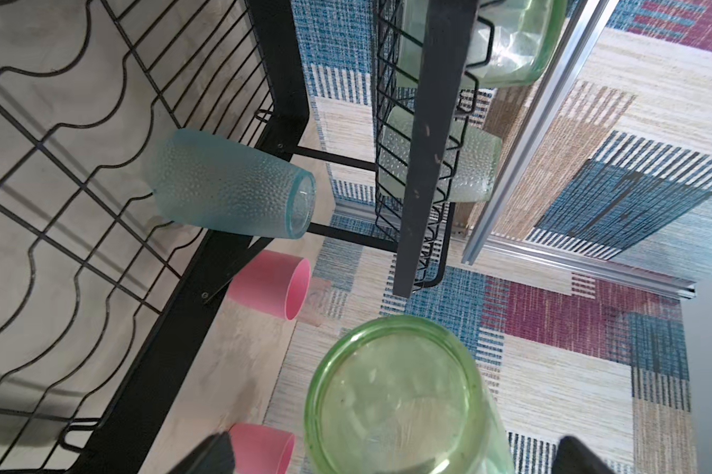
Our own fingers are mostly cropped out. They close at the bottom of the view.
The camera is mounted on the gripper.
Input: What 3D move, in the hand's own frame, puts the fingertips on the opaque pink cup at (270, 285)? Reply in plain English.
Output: It's 145 mm to the left, 141 mm down and 312 mm forward in the gripper's frame.
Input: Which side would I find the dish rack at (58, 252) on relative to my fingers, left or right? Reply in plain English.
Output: For the dish rack, it's left.
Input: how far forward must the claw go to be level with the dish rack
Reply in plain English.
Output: Something like 149 mm.
